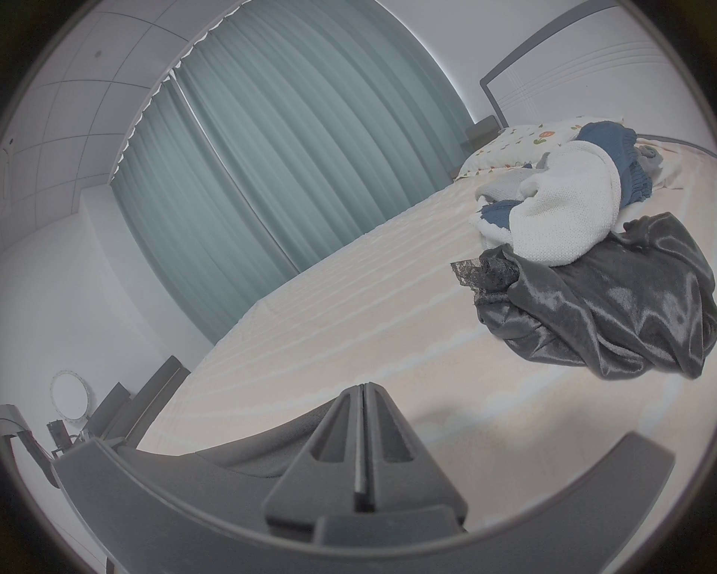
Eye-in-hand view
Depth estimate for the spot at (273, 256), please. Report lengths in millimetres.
That's 1501 mm.
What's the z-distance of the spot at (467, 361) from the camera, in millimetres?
The spot at (467, 361) sits about 150 mm away.
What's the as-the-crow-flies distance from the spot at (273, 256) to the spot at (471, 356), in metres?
Roughly 1.599 m.
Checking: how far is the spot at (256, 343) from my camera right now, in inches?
Maybe 21.1 in.
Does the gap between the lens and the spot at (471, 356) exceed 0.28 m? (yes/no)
No.
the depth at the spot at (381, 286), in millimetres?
379 mm or so.
